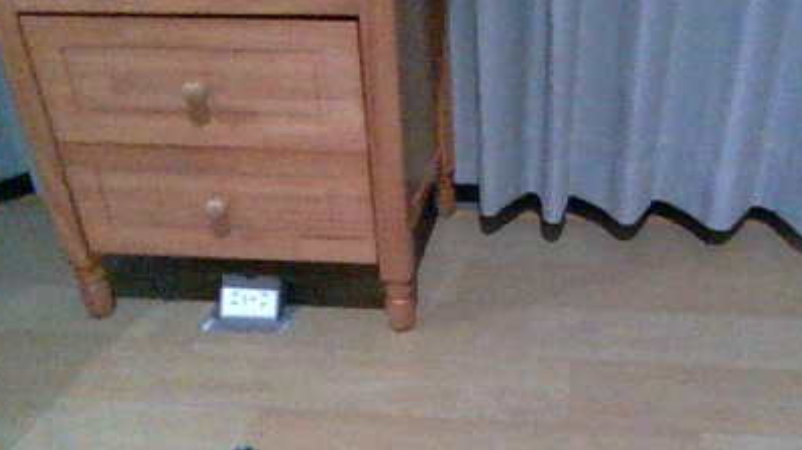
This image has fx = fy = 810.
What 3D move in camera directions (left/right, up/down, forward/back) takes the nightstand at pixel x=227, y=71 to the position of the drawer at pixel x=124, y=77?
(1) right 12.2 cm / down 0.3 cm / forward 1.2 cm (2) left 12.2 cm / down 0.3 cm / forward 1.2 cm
2
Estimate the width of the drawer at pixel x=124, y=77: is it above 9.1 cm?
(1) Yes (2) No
1
